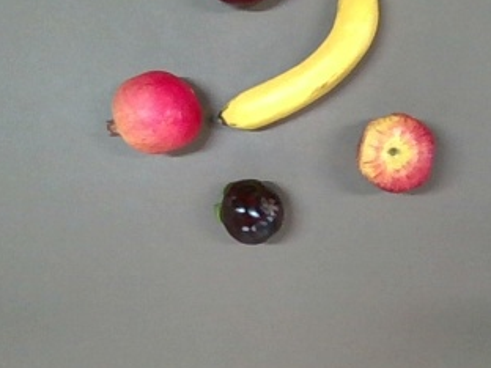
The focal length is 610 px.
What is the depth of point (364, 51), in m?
0.554
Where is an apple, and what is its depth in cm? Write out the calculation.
Pixel: (397, 154)
Endpoints: (359, 145), (434, 160)
Size in pixels = √((434 − 359)² + (160 − 145)²) = 76 px
Real size ≈ 6.7 cm
Depth = focal length × real size ÷ size in pixels = 610 × 6.7 ÷ 76 = 53.8 cm
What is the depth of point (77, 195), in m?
0.623
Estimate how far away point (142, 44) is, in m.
0.596
